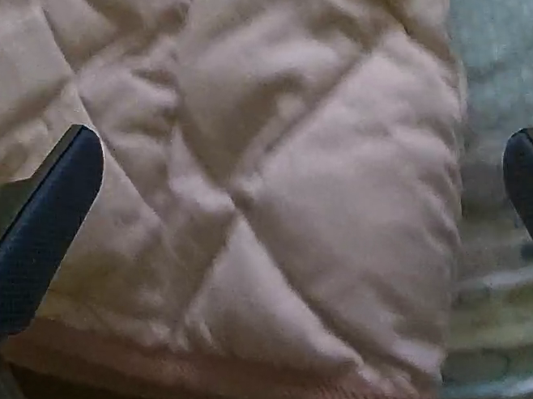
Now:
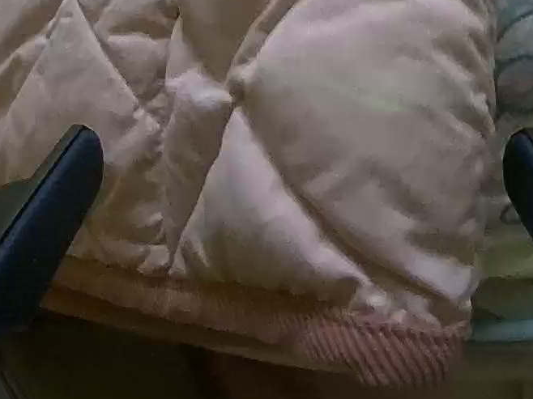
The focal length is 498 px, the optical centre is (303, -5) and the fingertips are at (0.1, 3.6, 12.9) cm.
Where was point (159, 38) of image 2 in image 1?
[161, 140]
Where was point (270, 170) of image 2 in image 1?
[276, 273]
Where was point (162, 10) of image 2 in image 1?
[164, 115]
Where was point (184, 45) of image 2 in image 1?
[185, 150]
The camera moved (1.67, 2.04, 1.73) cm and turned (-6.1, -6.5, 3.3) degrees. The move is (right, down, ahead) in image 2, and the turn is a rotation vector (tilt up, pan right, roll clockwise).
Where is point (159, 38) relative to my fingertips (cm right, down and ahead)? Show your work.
Match in image 1: (161, 140)
Lens distortion: large, but it has little effect on this depth
Corrected for the turn = (161, 140) rotated by (6.1, 6.5, -3.3) degrees = (230, 87)
Disparity in x = 230 - 159 = 71 px
Pixels from centre = 230 - 303 = -73 px
Depth = (focal length · move right - pixels from centre · move ahead) / disparity = (498 · 1.67 - (-73) · 1.73) / 71 = (831.66 - (-126.29)) / 71 = 957.95 / 71 = 13.5 cm
Right of the camera = (x - centre x) · depth / focal length = (159 - 303) · 13.5 / 498 = -3.9 cm
Down from the camera = (y - centre y) · depth / focal length = (38 - (-5)) · 13.5 / 498 = 1.2 cm
Offset = (right, down, depth) - fingertips = (-3.9, 1.2, 13.5) - (0.1, 3.6, 12.9) = (-4.0, -2.4, 0.6) cm
Would the fingertips close on that exact spot? no
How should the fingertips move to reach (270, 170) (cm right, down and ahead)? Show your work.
Match in image 1: (276, 273)
Lens distortion: large, but it has little effect on this depth
Corrected for the turn = (276, 273) rotated by (6.1, 6.5, -3.3) degrees = (346, 207)
Disparity in x = 346 - 270 = 76 px
Pixels from centre = 346 - 303 = 43 px
Depth = (focal length · move right - pixels from centre · move ahead) / disparity = (498 · 1.67 - 43 · 1.73) / 76 = (831.66 - 74.39) / 76 = 757.27 / 76 = 10.0 cm
Right of the camera ≈ -0.7 cm
Down from the camera ≈ 3.7 cm
Offset = (right, down, depth) - fingertips = (-0.7, 3.7, 10.0) - (0.1, 3.6, 12.9) = (-0.8, 0.1, -2.9) cm
Would the fingertips close on that exact spot? maybe
